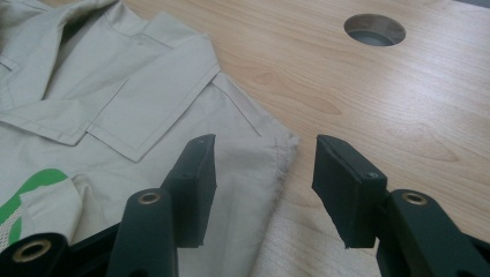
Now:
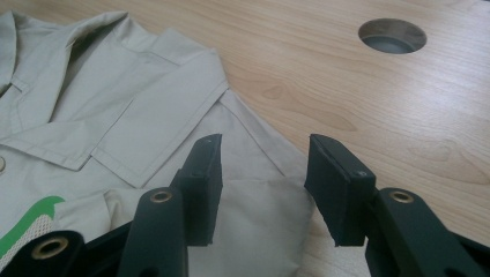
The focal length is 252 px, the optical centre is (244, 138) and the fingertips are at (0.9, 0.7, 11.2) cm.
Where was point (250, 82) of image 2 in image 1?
[241, 67]
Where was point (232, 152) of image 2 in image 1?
[224, 126]
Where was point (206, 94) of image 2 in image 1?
[199, 75]
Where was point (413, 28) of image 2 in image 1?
[394, 24]
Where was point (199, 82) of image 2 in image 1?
[192, 64]
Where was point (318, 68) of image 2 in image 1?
[306, 57]
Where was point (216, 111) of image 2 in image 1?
[209, 91]
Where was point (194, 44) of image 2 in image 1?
[186, 28]
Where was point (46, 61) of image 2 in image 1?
[37, 41]
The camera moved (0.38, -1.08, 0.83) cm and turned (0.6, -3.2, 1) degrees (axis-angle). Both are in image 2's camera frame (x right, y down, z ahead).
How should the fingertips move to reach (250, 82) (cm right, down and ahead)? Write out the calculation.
Same point in image 1: (241, 67)
Lens distortion: small, but the point shifts too little to triangulate reliably
Estimated depth ≈ 18.1 cm
Right of the camera = (x - centre x) × depth / focal length = (250 - 244) × 18.1 / 252 = 0.4 cm
Down from the camera = (y - centre y) × depth / focal length = (82 - 138) × 18.1 / 252 = -4.0 cm
From the fingertips = (right, down, depth) - fingertips = (0.4, -4.0, 18.1) - (0.9, 0.7, 11.2) = (-0.5, -4.7, 6.9) cm
Would closing now pinch that exact spot? no
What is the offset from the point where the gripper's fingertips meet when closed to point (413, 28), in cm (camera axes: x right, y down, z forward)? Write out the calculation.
Same point in image 1: (394, 24)
Lens distortion: small
With the camera's turn undone = (394, 24) rotated by (-0.6, 3.2, -1) degrees = (411, 20)
Shift in y = 20 - 28 = -8 px, too small to triangulate
Estimated depth ≈ 20.5 cm
Right of the camera ≈ 13.9 cm
Down from the camera ≈ -9.1 cm
From the fingertips = (right, down, depth) - fingertips = (13.9, -9.1, 20.5) - (0.9, 0.7, 11.2) = (13.0, -9.8, 9.3) cm
Would closing now pinch that exact spot? no
